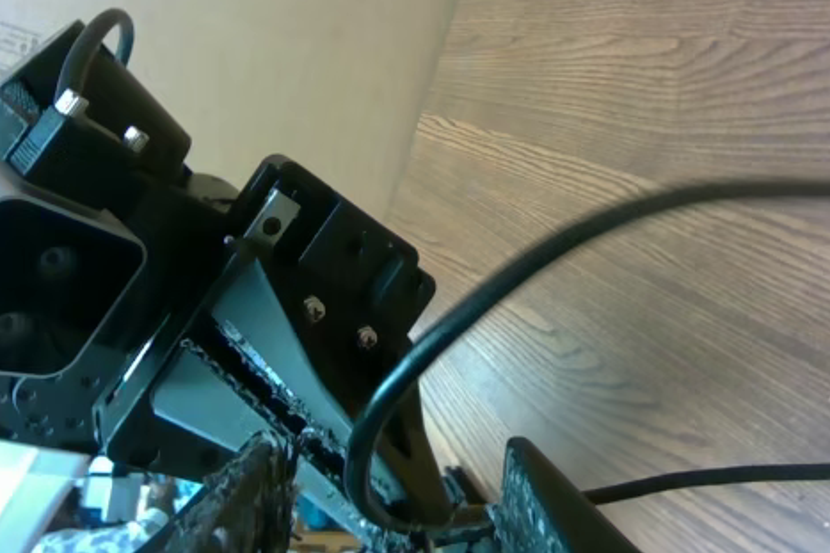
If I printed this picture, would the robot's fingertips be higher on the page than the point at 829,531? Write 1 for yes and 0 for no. 1.
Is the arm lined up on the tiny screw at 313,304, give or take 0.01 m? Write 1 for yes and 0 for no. 0
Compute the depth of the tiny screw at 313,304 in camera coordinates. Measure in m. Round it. Approximately 0.16 m.
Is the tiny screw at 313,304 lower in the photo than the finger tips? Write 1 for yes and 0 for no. 0.
